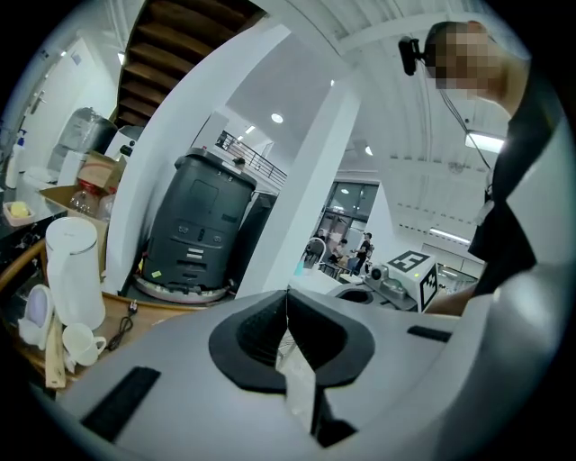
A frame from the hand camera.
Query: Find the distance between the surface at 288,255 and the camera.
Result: 81.7 cm
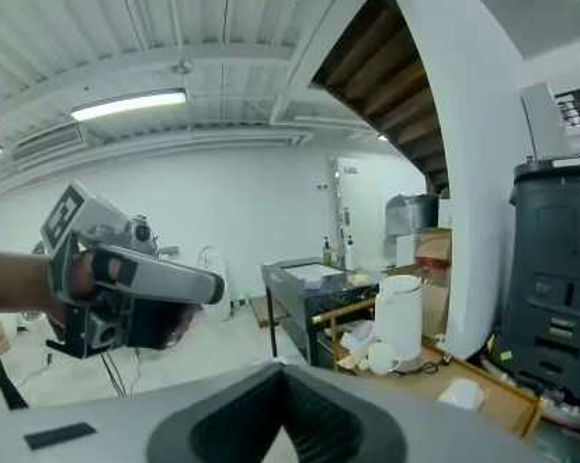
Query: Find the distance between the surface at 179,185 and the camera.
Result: 299.0 cm
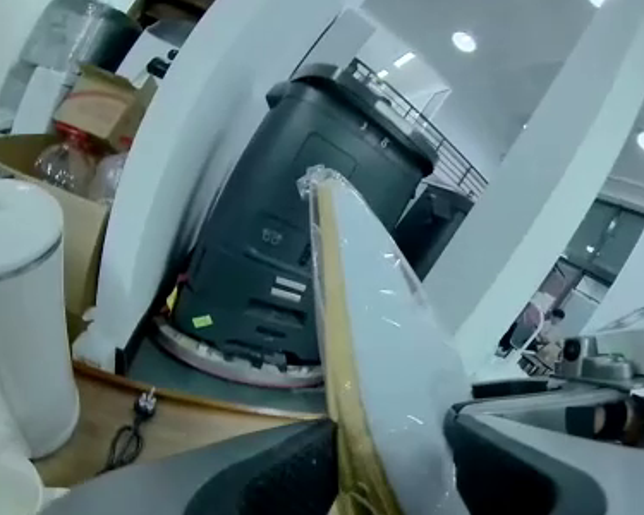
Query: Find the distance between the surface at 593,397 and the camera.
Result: 7.2 cm
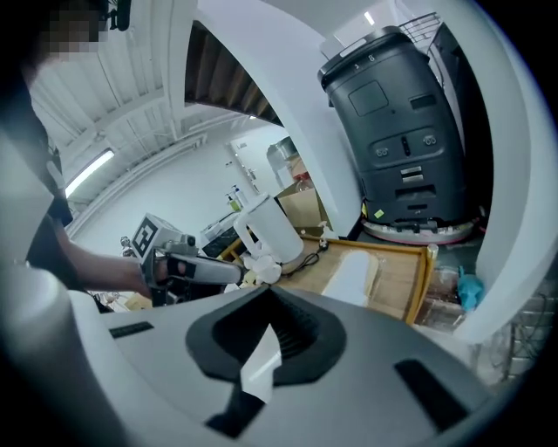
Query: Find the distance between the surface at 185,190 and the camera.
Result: 261.0 cm
